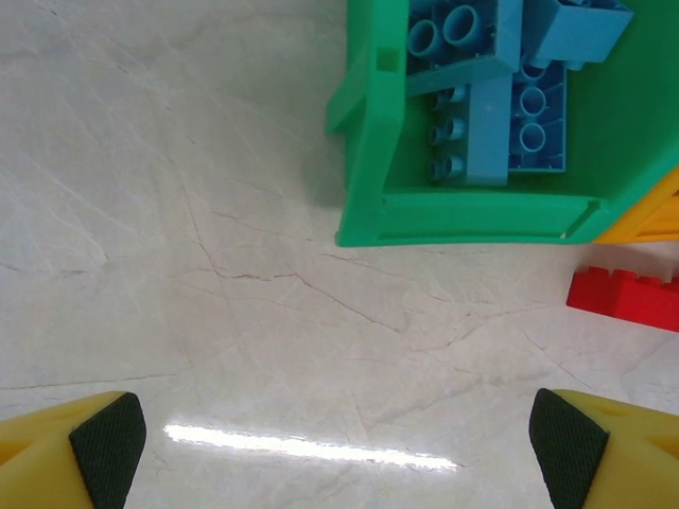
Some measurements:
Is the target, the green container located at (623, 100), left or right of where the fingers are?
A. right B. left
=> A
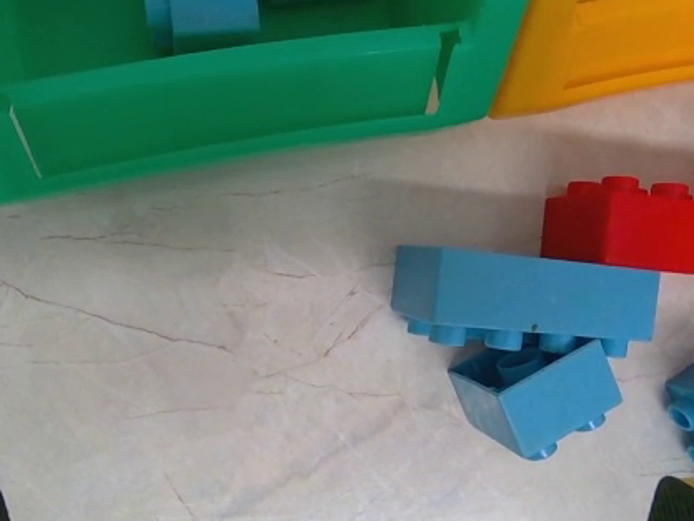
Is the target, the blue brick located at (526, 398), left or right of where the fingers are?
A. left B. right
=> B
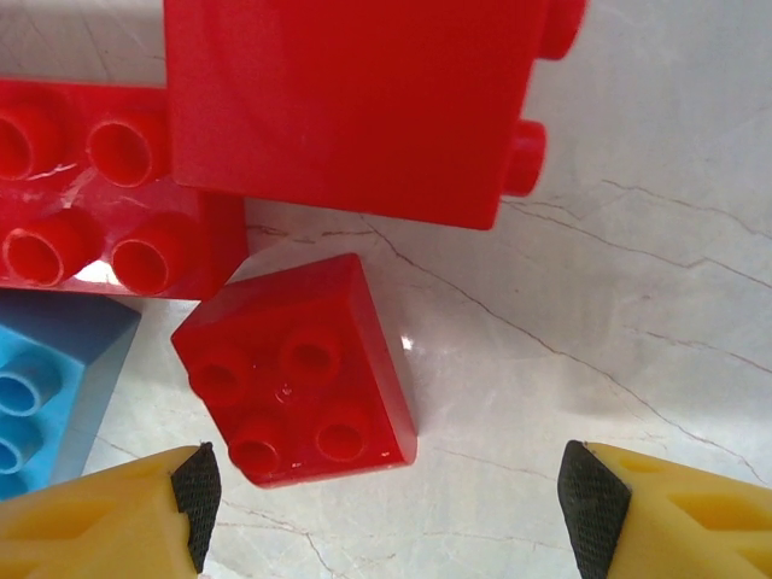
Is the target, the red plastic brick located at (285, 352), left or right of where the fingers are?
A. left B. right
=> A
